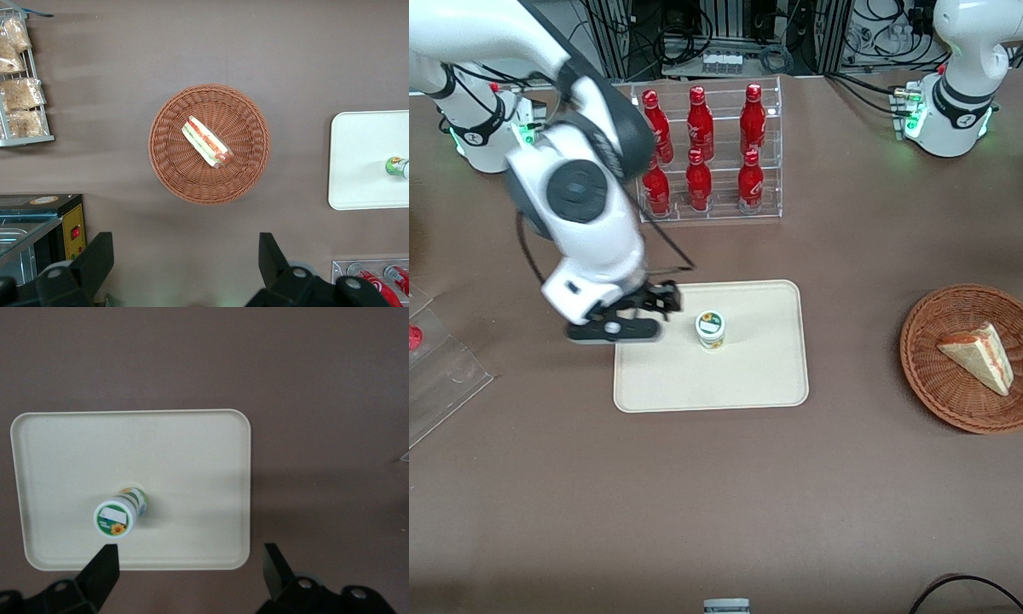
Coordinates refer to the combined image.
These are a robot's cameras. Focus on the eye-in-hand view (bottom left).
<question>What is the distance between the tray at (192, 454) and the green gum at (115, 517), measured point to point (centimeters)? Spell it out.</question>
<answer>fifteen centimetres</answer>
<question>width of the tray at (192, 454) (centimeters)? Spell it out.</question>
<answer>twenty-seven centimetres</answer>
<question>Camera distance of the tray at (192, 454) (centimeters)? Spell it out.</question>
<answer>forty centimetres</answer>
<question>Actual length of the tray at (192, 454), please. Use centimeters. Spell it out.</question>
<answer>thirty-nine centimetres</answer>
